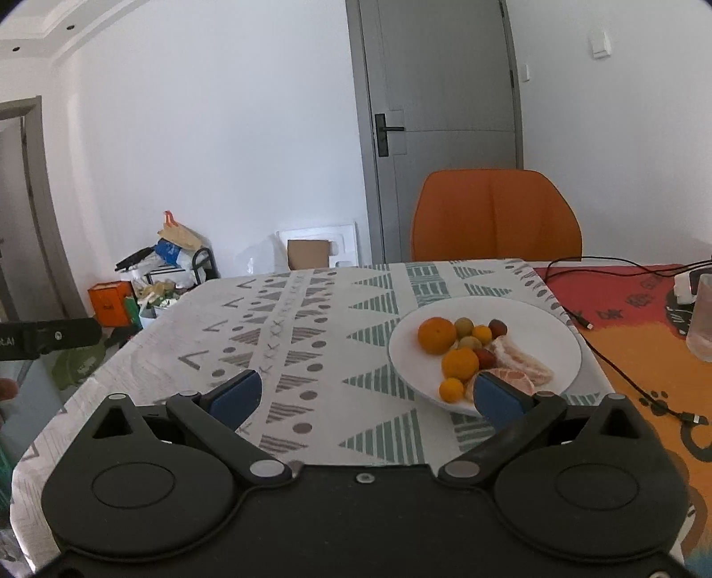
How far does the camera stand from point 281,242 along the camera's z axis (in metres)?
1.86

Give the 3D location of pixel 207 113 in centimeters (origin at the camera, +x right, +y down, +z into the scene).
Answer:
(-93.3, -106.8, 158.5)

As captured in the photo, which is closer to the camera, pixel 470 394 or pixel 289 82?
pixel 470 394

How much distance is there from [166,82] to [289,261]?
56.99 inches

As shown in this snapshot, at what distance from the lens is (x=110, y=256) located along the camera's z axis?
2007 millimetres

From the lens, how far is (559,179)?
123.0 cm

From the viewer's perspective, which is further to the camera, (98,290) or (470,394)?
(98,290)

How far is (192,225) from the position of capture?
1.89m

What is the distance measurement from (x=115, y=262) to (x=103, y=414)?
271.6 centimetres

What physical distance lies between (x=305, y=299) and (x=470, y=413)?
35.2cm

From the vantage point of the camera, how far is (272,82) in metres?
1.51

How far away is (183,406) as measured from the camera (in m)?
0.08

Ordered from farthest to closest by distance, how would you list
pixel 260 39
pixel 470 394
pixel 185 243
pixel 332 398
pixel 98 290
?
pixel 98 290 > pixel 185 243 > pixel 260 39 > pixel 332 398 > pixel 470 394

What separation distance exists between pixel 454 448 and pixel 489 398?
0.17 meters

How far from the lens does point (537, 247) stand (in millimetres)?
810

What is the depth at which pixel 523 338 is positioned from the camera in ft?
1.18

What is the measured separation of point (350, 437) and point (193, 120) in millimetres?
2044

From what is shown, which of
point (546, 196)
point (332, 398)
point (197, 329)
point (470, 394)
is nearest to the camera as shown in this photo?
point (470, 394)

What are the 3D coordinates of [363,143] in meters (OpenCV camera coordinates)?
(-0.014, -0.797, 1.634)

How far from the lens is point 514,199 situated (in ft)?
2.70

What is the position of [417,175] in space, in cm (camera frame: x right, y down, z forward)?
(27.6, -63.5, 169.0)

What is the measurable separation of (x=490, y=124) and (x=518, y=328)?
1.58 meters

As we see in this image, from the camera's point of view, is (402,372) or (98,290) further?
(98,290)
